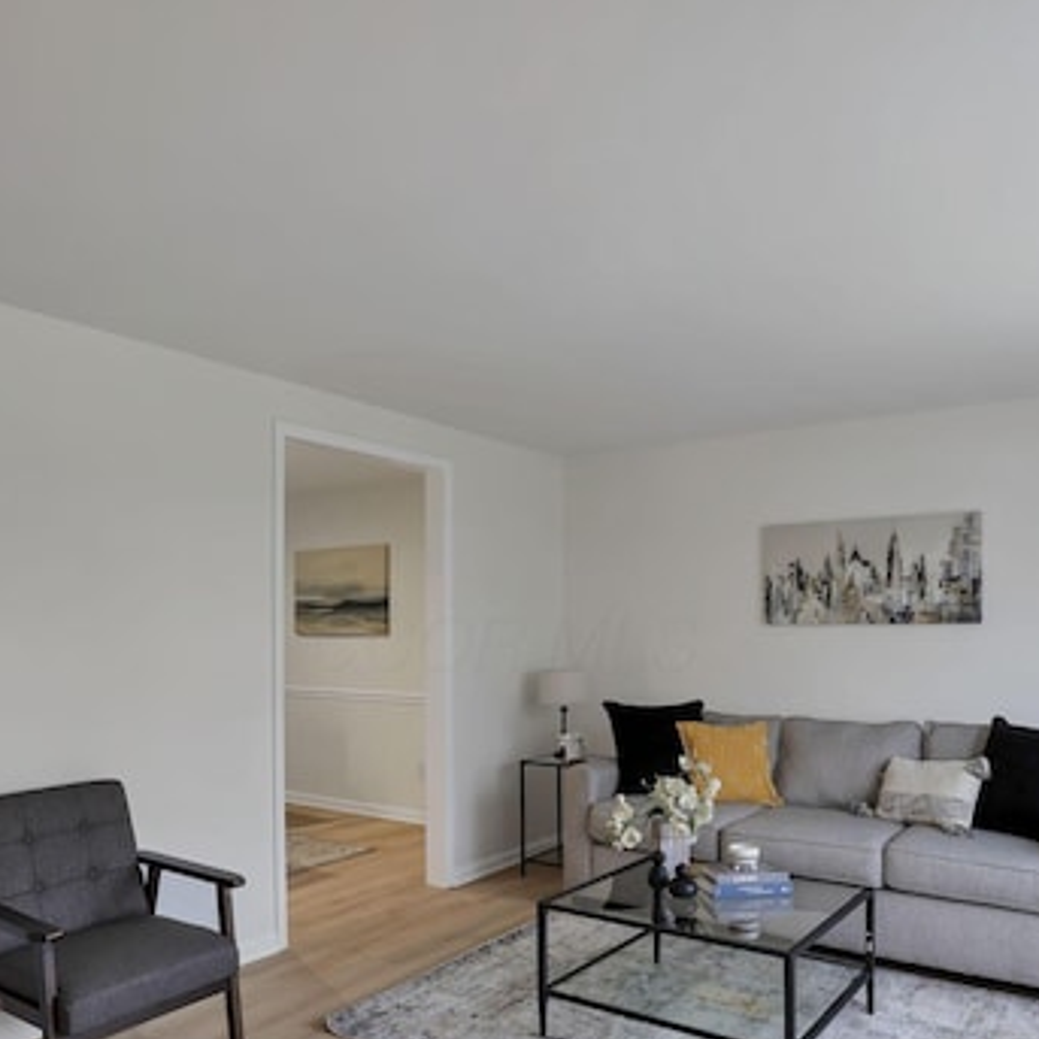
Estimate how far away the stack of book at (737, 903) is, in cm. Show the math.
Opposite edges: (696, 891), (794, 901)
Actual size ≈ 32.2 cm
Apparent size = √((794 - 696)² + (901 - 891)²) = 99 px
Focal length ≈ 940 px
Depth = focal length × actual size / apparent size = 940 × 32.2 / 99 = 305.7 cm
